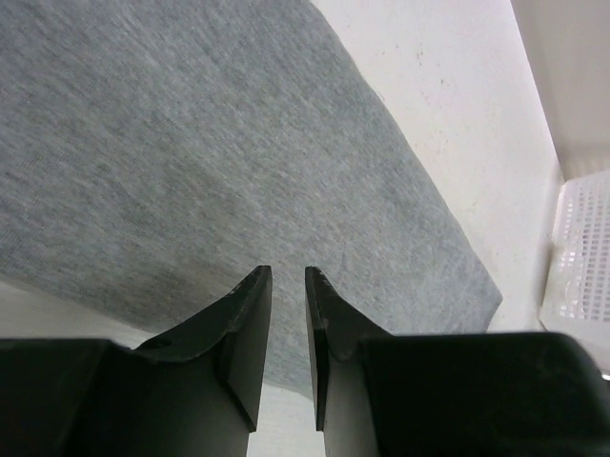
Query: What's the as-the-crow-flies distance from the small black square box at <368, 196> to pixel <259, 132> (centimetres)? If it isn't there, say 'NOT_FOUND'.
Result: NOT_FOUND
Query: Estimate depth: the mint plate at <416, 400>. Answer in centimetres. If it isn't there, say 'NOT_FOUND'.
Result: NOT_FOUND
Query: grey cloth visible?
Result: yes
